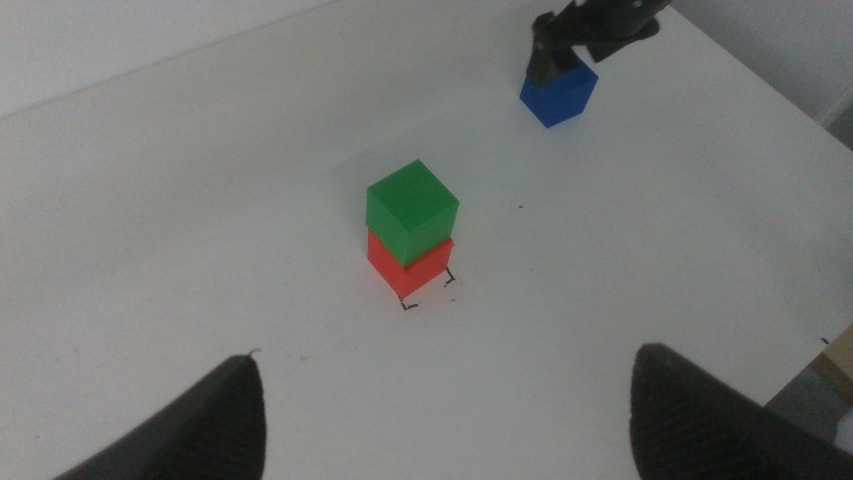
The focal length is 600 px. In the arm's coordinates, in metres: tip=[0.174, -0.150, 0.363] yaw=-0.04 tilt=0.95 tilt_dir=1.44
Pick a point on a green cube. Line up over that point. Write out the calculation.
Green cube: pixel (412, 202)
Where the gripper would land: below the image
Gap right in the image ≈ 0.014 m
Gap up in the image ≈ 0.218 m
Image right, in the arm's axes = (cos(yaw), sin(yaw)) = (cos(-0.04), sin(-0.04)) = (0.999, -0.040)
Image up, in the arm's axes = (-sin(yaw), cos(yaw)) = (0.040, 0.999)
Move = gap right · image right + gap up · image up = 0.014 · (0.999, -0.040) + 0.218 · (0.040, 0.999) = (0.023, 0.217) m
Target = tip + move = (0.174, -0.150) + (0.023, 0.217) = (0.197, 0.067) m
Length of the move = √(0.023² + 0.217²) = 0.218 m
Lined up before moving (within 0.02 m)? 0.218 ≥ 0.02, so no
